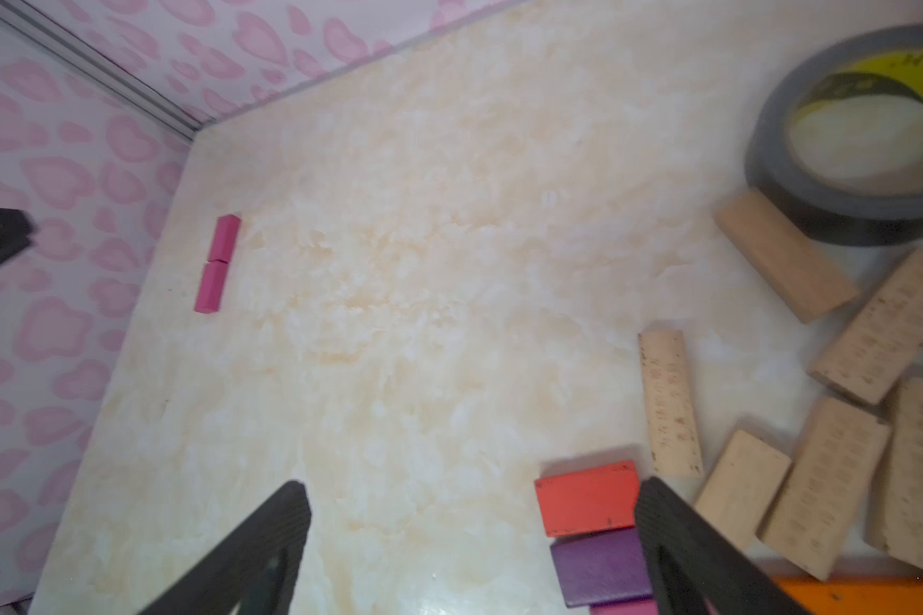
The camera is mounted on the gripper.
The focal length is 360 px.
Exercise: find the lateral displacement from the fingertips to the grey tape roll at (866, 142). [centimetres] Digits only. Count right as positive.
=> 23.4
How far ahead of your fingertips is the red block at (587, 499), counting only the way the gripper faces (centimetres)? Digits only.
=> 7.7
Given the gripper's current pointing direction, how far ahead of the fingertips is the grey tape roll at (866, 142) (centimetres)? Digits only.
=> 16.5
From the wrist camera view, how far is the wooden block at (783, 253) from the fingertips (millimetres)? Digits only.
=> 222
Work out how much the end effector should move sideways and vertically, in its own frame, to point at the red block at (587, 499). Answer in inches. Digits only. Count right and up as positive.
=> 2.8, -4.2
